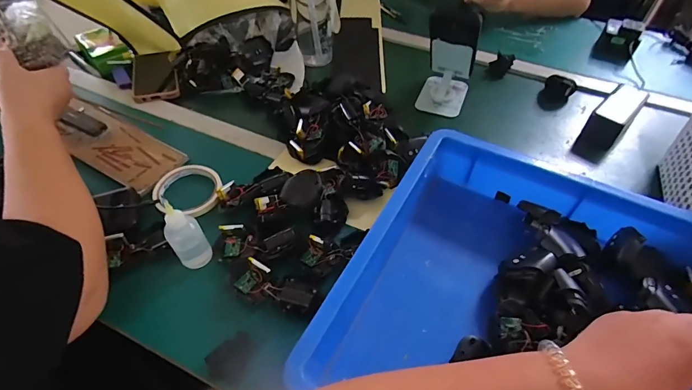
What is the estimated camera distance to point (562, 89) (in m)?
0.699

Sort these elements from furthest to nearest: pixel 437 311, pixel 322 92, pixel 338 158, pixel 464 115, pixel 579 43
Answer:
1. pixel 579 43
2. pixel 464 115
3. pixel 322 92
4. pixel 338 158
5. pixel 437 311

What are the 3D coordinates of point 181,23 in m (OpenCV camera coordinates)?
(-0.340, -0.354, 0.793)

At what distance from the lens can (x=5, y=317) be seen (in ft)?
1.162

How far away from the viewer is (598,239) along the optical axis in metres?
0.475

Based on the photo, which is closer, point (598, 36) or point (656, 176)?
point (656, 176)

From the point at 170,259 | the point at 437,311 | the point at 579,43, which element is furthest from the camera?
the point at 579,43

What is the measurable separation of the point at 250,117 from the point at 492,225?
0.447m

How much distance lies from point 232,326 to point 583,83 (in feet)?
2.485

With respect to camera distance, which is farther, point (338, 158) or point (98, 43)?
point (98, 43)

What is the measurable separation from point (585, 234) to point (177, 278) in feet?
1.675

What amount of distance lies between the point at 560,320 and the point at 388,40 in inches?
26.67

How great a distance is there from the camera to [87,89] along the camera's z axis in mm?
706

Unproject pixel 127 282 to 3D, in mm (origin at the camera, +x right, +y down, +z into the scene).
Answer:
(-257, 103, 449)

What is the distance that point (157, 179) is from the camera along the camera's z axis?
0.554m

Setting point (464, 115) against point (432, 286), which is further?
point (464, 115)

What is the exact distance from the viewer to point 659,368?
0.780 ft

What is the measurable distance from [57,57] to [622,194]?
727 millimetres

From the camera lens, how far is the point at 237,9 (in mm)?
791

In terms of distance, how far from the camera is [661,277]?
0.418 m

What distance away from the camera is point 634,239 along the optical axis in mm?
419

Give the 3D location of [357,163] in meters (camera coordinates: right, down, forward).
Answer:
(0.018, -0.047, 0.562)

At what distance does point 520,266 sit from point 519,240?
80mm
